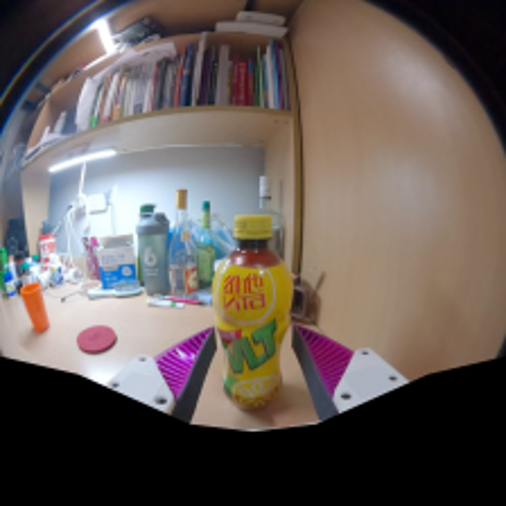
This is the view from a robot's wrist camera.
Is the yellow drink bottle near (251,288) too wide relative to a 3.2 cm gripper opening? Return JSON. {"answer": true}
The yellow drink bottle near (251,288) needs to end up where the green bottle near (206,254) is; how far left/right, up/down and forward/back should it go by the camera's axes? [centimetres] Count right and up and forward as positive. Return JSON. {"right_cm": -12.6, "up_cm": 1.9, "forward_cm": 38.5}
